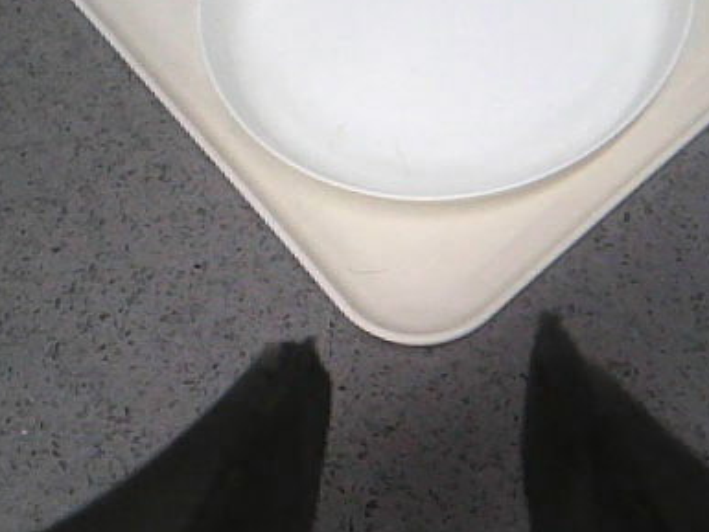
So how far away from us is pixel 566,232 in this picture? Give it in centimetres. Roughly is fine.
~30 cm
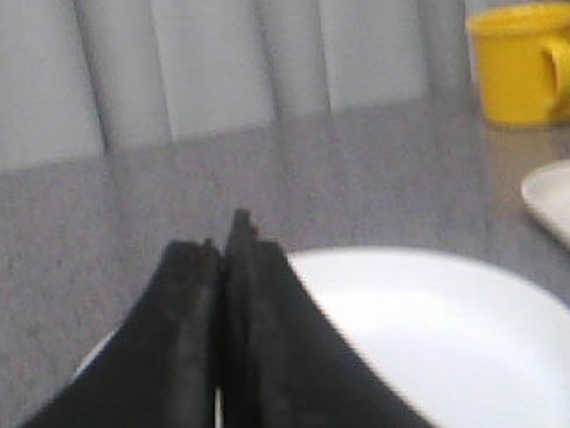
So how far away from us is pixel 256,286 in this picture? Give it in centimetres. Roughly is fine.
~10 cm
